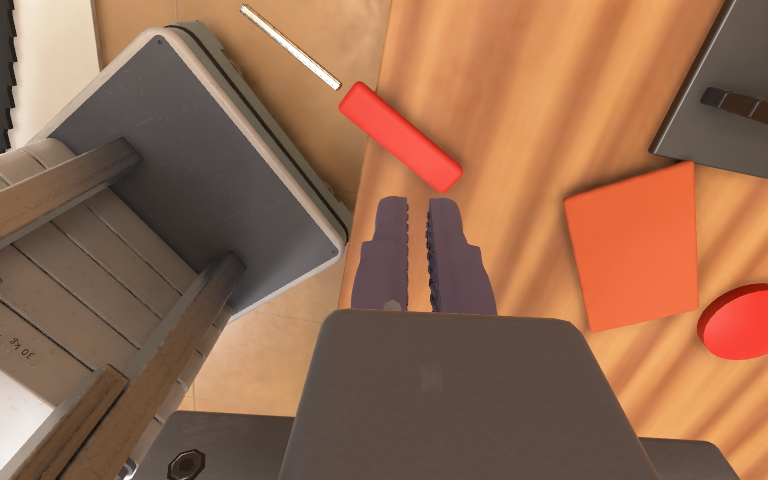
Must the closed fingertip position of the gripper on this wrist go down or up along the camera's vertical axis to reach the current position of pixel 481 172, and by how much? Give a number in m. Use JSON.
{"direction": "up", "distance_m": 0.037}

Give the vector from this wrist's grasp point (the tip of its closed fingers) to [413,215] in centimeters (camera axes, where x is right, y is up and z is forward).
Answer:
(0.8, 0.8, 13.5)

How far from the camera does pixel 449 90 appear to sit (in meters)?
0.260

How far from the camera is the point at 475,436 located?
36mm

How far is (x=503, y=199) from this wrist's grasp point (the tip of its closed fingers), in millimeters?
145

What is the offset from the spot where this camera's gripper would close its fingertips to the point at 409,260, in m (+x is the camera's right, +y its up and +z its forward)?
(0.006, -0.025, 0.154)

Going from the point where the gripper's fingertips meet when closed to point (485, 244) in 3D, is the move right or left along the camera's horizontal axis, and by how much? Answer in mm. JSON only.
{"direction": "right", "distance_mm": 62}

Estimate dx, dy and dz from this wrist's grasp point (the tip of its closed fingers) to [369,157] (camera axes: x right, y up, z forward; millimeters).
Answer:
(-23, 47, 116)

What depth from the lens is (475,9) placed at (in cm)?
23.8

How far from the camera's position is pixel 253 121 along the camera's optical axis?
817mm

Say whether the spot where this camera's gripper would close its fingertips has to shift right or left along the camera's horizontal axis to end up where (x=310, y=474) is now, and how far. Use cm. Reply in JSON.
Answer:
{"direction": "left", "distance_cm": 1.9}

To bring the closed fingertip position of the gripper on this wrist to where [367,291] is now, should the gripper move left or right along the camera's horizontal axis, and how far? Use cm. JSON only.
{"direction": "left", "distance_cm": 1.8}

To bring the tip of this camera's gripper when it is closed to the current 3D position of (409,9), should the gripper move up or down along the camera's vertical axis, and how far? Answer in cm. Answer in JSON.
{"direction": "up", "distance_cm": 12.3}

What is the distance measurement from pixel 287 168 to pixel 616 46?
0.688m

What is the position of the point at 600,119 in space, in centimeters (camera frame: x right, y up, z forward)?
(13.7, 7.6, 26.4)

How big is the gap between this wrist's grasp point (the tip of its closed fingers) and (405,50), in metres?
0.133

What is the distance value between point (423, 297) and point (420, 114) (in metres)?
0.145

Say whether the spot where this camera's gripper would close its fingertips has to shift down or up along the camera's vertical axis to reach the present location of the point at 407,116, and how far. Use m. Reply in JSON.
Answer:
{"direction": "up", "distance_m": 0.070}

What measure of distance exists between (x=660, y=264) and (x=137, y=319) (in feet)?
2.667

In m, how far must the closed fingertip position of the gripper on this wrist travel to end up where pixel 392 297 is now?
0.068
